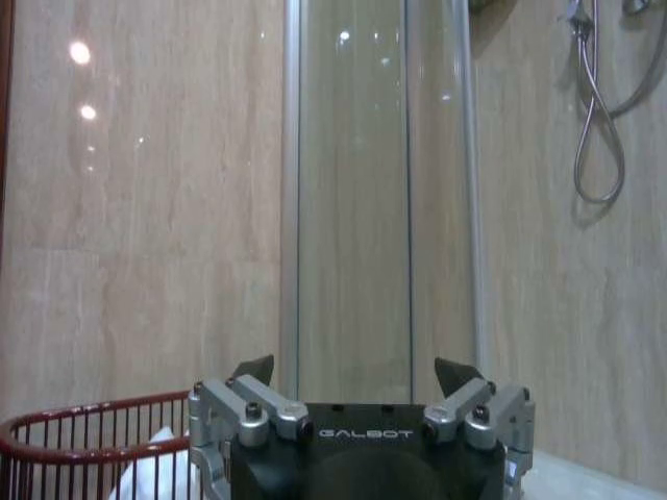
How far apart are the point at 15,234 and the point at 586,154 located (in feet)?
4.713

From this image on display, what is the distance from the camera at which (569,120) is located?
112.0 centimetres

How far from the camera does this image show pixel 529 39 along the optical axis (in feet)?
4.060

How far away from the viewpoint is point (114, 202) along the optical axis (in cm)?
64.0

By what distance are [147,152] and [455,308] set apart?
0.619m

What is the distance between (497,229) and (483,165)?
190 mm

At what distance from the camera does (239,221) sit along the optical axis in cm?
76.6

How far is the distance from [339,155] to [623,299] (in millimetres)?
890

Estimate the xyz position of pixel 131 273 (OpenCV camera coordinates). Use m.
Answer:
(-0.395, 0.031, 0.648)

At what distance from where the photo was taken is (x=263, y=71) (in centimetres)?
81.8

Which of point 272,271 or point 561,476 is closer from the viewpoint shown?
point 272,271

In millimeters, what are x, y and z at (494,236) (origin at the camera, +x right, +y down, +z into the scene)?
(587, -43, 1278)

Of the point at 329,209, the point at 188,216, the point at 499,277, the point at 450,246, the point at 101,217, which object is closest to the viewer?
the point at 450,246

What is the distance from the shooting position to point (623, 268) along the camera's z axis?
3.231 feet

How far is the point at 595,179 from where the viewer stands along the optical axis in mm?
1052

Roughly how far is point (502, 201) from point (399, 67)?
0.819 meters

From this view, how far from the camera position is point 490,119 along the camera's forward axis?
1.318m

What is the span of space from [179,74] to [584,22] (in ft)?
3.982

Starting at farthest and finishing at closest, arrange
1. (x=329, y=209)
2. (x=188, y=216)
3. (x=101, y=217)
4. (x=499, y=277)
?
(x=499, y=277) → (x=329, y=209) → (x=188, y=216) → (x=101, y=217)

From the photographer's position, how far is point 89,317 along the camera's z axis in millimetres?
609

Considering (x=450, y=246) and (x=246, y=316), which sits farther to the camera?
(x=246, y=316)

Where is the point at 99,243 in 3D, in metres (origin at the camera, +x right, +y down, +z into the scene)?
(-0.441, -0.012, 0.625)

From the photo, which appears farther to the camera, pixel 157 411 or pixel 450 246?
pixel 157 411
